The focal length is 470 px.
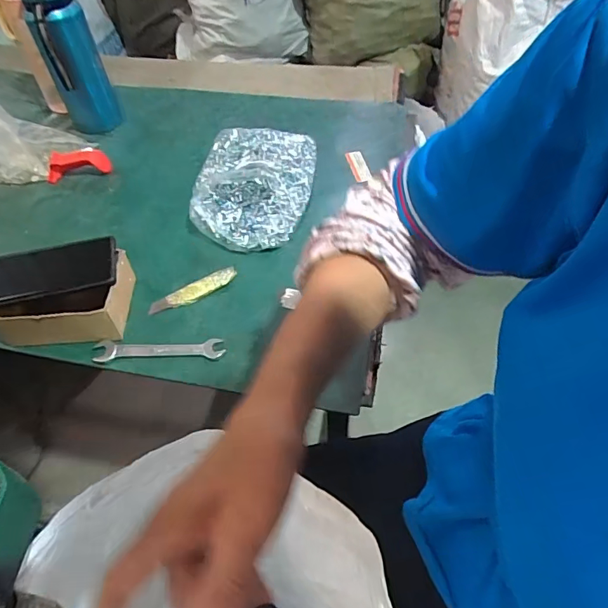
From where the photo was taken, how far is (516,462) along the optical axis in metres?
0.296

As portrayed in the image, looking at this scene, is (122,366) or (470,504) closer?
(470,504)

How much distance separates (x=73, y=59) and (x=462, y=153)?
0.578 m

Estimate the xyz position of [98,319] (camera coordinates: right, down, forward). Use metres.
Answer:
(-0.209, 0.016, 0.475)

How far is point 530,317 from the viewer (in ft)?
0.840

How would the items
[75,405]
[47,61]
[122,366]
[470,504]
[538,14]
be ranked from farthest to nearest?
[75,405] → [538,14] → [47,61] → [122,366] → [470,504]

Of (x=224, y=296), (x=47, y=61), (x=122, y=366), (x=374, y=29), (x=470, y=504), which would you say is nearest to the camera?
(x=470, y=504)

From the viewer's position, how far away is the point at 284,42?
159.1 centimetres

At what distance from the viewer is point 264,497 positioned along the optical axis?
0.219 m

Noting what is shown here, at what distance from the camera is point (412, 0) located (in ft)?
4.502

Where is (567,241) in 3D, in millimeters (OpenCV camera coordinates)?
(135, -32, 239)

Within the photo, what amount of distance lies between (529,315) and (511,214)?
5.7 centimetres

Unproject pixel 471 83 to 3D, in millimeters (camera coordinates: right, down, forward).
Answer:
(409, -538, 1139)

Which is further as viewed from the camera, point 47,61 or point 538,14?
point 538,14

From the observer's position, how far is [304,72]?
2.910 ft

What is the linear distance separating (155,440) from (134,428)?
0.206ft

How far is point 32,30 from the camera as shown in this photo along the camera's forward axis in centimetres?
58.7

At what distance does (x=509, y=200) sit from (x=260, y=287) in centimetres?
35.7

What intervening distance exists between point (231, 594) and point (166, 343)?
1.115 feet

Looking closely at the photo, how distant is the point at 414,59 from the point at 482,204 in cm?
144.6

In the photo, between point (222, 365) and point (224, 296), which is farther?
point (224, 296)

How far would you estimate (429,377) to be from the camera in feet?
4.585

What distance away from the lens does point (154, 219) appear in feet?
2.102
